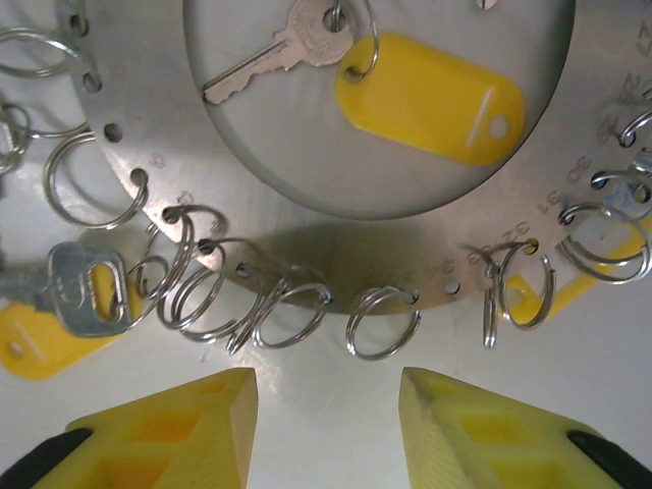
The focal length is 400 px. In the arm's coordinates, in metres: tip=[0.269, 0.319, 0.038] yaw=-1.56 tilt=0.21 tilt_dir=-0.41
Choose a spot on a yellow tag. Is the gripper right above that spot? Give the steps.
Yellow tag: pixel (429, 101)
Going straight down, the gripper lands at: (322, 339)
Gap right in the image ≈ 0.025 m
Gap up in the image ≈ 0.065 m
Image right, in the arm's axes = (cos(yaw), sin(yaw)) = (cos(-1.56), sin(-1.56)) = (0.011, -1.000)
Image up, in the arm's axes = (-sin(yaw), cos(yaw)) = (1.000, 0.011)
Move = gap right × image right + gap up × image up = 0.025 × (0.011, -1.000) + 0.065 × (1.000, 0.011) = (0.065, -0.024) m
New position = tip + move = (0.269, 0.319) + (0.065, -0.024) = (0.334, 0.295) m
Length of the move = √(0.065² + (-0.024)²) = 0.069 m
Lined up (within 0.02 m)? 0.069 ≥ 0.02, so no
